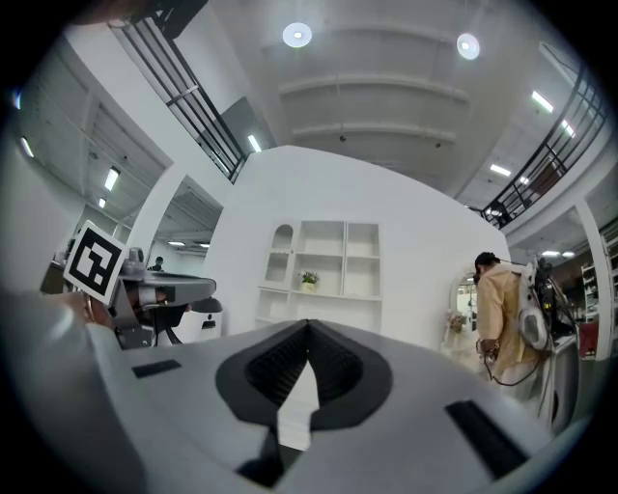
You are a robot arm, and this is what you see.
* **farther target (the spot at (236, 122), the spot at (340, 269)):** The spot at (236, 122).
* **camera-to-spot at (211, 152) distance:** 1.9 m.
* **the spot at (225, 241) depth value:** 1.7 m.
* **camera depth of the spot at (235, 308):** 1.4 m.
* **the spot at (334, 199) range from camera:** 1.6 m.
* **the spot at (339, 199) / the spot at (225, 241) distance:** 1.5 m.
